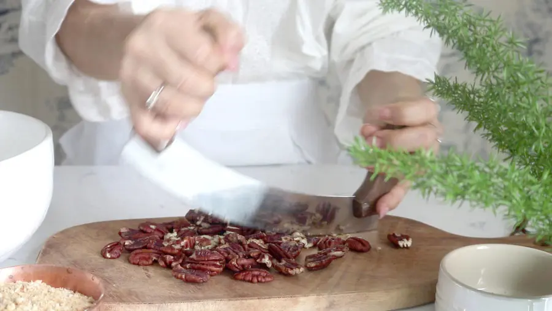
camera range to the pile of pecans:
677 millimeters
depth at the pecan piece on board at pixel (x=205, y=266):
649 millimeters
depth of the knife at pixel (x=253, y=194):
722 millimeters
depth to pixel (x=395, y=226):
746 millimeters
